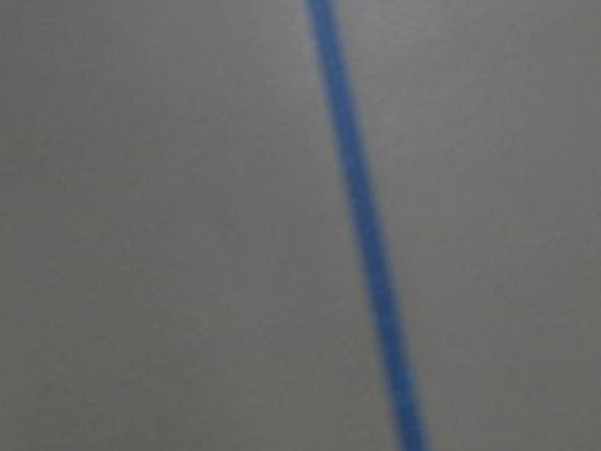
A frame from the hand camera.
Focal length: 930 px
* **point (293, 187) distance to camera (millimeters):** 369
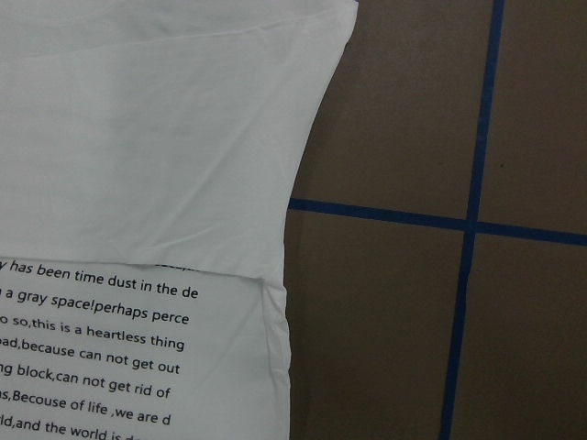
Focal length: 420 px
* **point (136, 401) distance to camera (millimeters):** 364
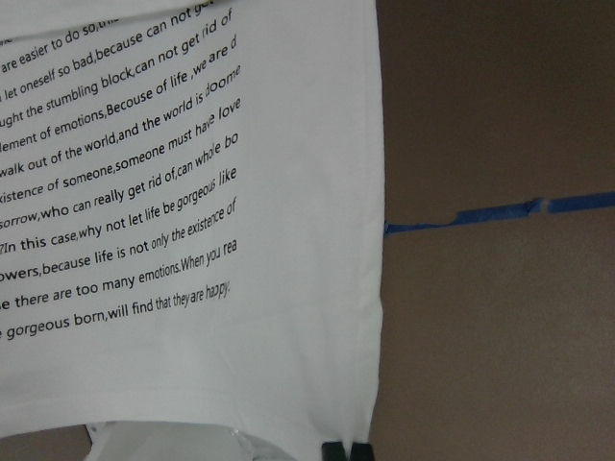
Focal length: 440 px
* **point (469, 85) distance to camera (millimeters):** 299
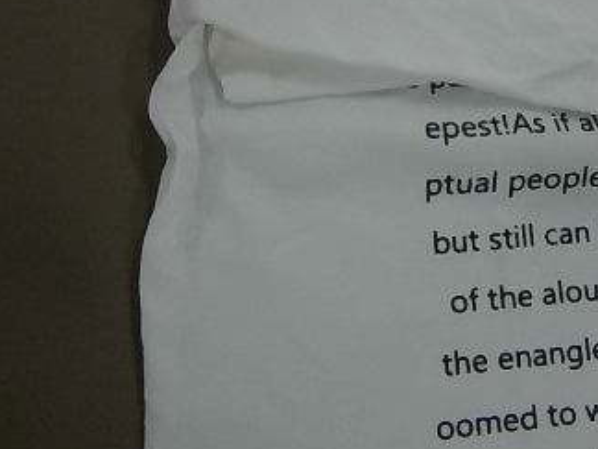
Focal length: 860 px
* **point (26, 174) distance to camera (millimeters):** 303
